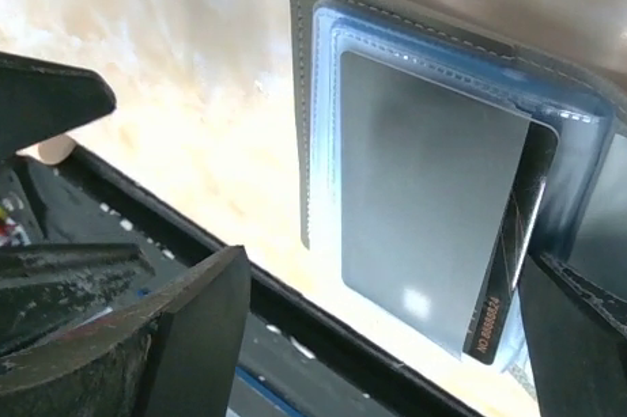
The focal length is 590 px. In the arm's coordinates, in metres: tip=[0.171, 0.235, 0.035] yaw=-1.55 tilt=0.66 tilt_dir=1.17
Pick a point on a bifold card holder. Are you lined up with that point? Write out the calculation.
Bifold card holder: pixel (484, 158)
Where the gripper would land if it went straight down: (407, 232)
Offset right in the image ≈ 0.021 m
Offset up in the image ≈ 0.032 m
Image right, in the arm's axes = (cos(yaw), sin(yaw)) = (cos(-1.55), sin(-1.55)) = (0.021, -1.000)
Image up, in the arm's axes = (-sin(yaw), cos(yaw)) = (1.000, 0.021)
Move = offset right · image right + offset up · image up = 0.021 · (0.021, -1.000) + 0.032 · (1.000, 0.021) = (0.032, -0.020) m
New position = tip + move = (0.171, 0.235) + (0.032, -0.020) = (0.203, 0.215) m
Length of the move = √(0.032² + (-0.020)²) = 0.038 m
Lined up (within 0.02 m)? 0.038 ≥ 0.02, so no
